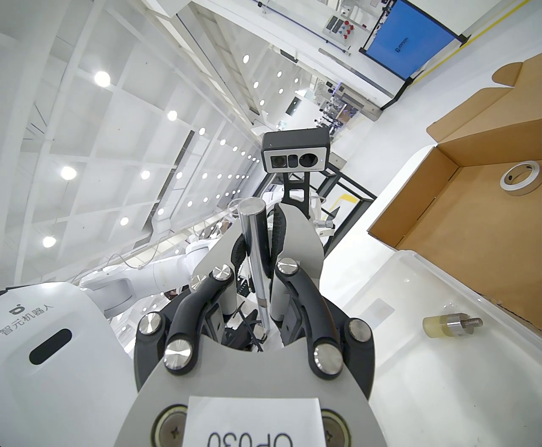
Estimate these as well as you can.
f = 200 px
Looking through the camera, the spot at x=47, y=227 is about 9.5 ft away.
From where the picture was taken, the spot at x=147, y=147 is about 12.7 ft away.
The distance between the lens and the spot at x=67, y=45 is 7.2 ft.
